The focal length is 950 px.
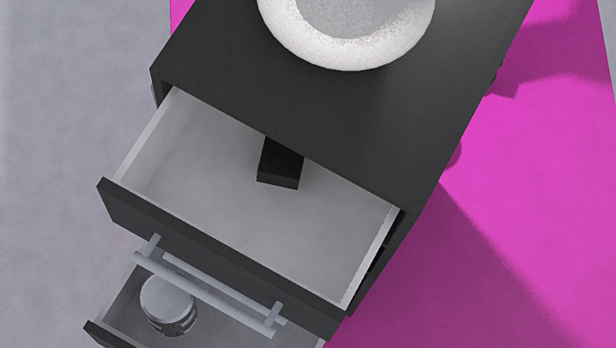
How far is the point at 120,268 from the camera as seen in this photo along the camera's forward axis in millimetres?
2362

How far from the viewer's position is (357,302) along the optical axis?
4.392 ft

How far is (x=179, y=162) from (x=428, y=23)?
1.024ft

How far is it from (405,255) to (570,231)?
274 millimetres

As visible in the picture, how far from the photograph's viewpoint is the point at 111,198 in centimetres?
91.1

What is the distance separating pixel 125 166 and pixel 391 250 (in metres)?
0.307

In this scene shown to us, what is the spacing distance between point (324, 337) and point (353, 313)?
43.9cm

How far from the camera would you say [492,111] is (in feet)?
5.178

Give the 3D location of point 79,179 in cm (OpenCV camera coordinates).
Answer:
(-58.4, 1.4, 242.6)

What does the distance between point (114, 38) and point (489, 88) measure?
129.6cm

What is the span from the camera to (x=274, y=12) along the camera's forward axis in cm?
94.1

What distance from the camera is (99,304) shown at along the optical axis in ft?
7.646

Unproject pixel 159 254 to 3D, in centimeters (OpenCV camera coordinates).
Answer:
(-20.2, 10.9, 128.8)

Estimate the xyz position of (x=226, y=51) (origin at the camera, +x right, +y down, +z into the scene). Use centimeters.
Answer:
(-8.1, -12.1, 93.8)

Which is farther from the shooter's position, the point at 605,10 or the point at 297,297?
the point at 605,10

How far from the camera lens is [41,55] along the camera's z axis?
8.284 feet

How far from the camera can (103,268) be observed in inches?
92.87

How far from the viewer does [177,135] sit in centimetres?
104.7

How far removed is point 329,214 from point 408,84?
0.183m
